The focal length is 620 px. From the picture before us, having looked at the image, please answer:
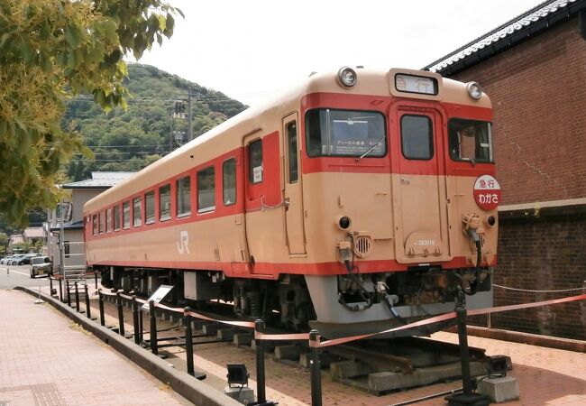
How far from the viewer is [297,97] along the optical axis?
7195 mm

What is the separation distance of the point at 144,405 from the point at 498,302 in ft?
19.1

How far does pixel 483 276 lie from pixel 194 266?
5.27 metres

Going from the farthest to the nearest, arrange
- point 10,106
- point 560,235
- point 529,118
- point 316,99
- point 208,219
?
point 529,118 → point 208,219 → point 560,235 → point 316,99 → point 10,106

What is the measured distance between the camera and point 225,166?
31.2ft

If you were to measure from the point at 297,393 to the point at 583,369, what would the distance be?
11.0ft

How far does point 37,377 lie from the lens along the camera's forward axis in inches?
331

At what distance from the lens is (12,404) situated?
6.90m

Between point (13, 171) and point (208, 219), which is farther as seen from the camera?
point (208, 219)

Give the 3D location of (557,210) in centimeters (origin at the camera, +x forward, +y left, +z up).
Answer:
(844, -362, -10)

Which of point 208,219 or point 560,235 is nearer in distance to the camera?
point 560,235

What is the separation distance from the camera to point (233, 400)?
19.4 feet

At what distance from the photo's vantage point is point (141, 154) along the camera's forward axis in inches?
2623

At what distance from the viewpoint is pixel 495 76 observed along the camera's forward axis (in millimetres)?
12773

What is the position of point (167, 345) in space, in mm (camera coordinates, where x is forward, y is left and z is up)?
(9562, 1953, -2204)

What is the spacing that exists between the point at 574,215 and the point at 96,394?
21.2 ft

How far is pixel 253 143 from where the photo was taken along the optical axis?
8.62m

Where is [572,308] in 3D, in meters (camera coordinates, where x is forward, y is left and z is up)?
(8.30, -3.77, -1.41)

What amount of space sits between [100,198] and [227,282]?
1107 centimetres

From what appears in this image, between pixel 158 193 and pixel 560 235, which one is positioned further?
pixel 158 193

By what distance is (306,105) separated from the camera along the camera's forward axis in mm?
7020

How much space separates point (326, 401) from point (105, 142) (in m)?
61.3

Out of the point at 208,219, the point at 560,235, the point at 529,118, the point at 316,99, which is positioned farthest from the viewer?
the point at 529,118
